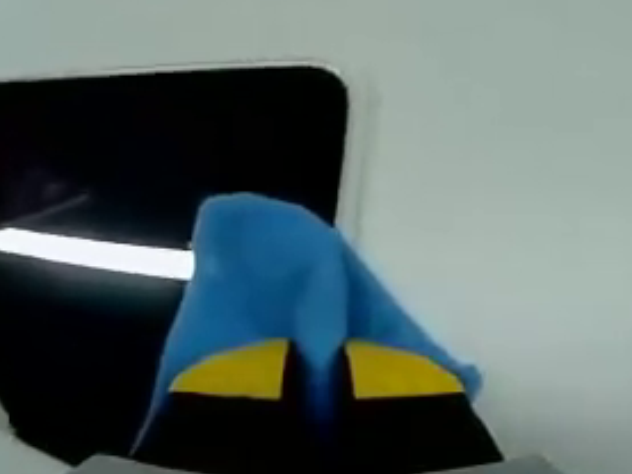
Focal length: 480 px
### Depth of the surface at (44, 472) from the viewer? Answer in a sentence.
Along the camera's viewing axis, the surface at (44, 472) is 14.9 cm out.

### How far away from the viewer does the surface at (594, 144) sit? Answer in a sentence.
Seen from the camera, the surface at (594, 144) lies at a depth of 14.6 cm.

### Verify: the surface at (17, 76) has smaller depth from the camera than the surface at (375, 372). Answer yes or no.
no

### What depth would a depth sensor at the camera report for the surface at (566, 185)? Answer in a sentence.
The z-distance from the camera to the surface at (566, 185) is 14.5 cm.

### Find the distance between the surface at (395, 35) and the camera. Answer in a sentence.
Judging by eye, the surface at (395, 35) is 17.2 cm from the camera.

